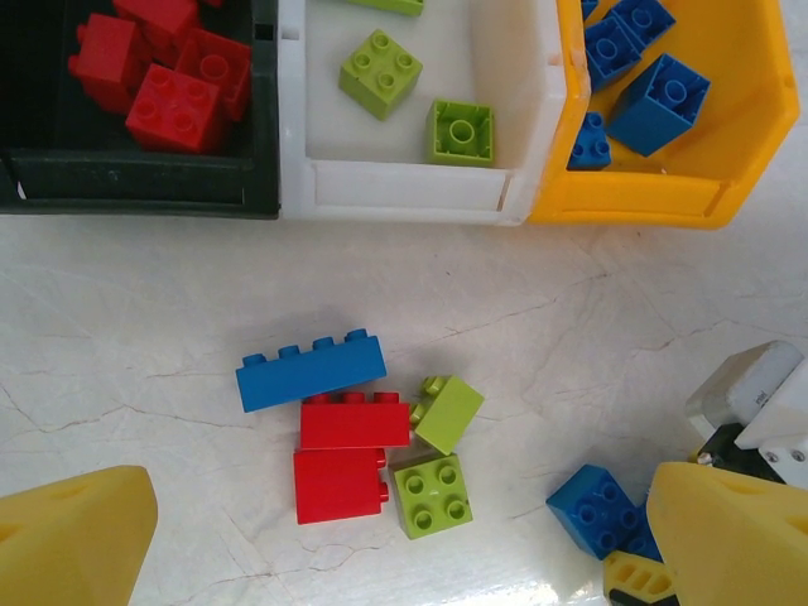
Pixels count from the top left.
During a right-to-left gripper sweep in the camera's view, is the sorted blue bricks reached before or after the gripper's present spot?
before
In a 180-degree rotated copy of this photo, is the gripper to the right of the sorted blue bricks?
yes
